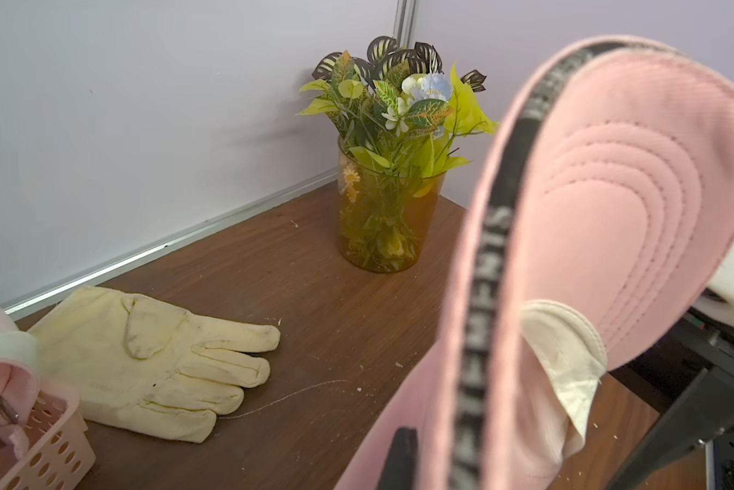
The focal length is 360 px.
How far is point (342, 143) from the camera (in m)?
0.50
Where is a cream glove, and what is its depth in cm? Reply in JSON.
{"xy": [159, 372], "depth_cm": 37.0}
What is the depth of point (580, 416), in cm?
13.6
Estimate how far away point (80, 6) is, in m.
0.35
